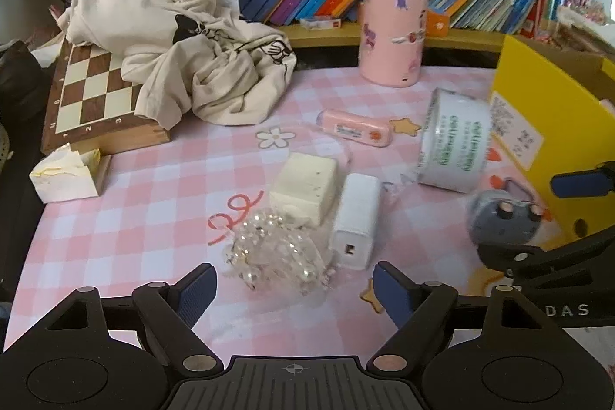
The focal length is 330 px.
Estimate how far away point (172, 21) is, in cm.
28.2
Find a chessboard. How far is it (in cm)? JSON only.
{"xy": [94, 98], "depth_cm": 29.1}
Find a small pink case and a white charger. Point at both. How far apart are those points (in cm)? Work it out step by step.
Small pink case: pixel (353, 128), depth ~ 31.2 cm
White charger: pixel (357, 222), depth ~ 19.8 cm
Offset in the image plane ~ 8.2 cm
Depth offset = 31.2 - 19.8 = 11.4 cm
Straight-line distance = sqrt(offset in the image plane**2 + depth offset**2) = sqrt(8.2**2 + 11.4**2) = 14.0 cm
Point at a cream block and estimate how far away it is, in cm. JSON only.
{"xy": [305, 181], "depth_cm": 24.5}
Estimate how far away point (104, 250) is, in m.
0.23
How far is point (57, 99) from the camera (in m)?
0.29
